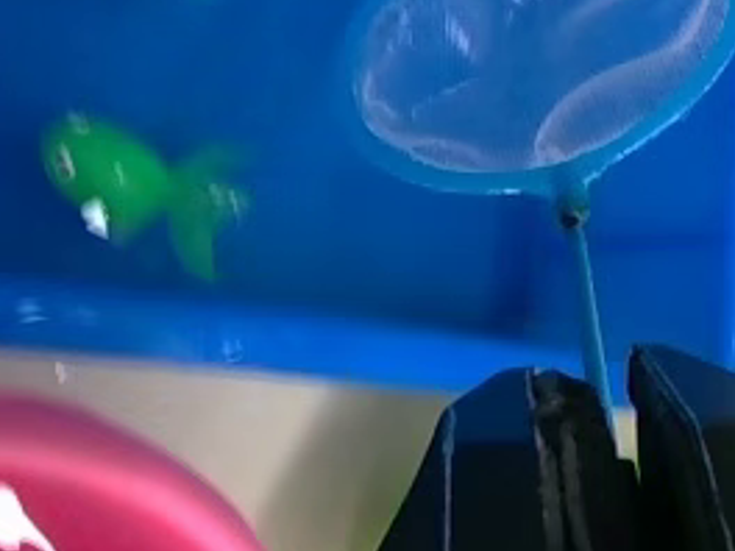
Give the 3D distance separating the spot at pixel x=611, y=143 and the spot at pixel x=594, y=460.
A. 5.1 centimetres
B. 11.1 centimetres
B

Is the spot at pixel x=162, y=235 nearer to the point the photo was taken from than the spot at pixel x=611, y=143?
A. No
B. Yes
A

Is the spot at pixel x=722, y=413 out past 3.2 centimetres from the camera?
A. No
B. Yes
B

